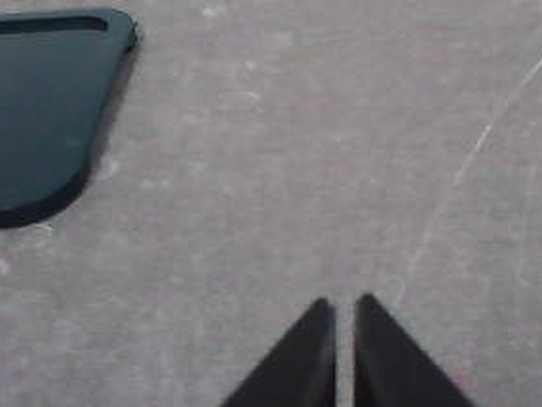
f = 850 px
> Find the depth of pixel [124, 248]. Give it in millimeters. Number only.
313
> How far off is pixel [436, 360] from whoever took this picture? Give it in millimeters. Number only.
260
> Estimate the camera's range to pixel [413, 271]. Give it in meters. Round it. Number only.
0.29
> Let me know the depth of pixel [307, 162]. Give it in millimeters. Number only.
342
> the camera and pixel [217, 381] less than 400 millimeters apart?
yes
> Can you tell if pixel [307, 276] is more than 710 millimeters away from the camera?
no
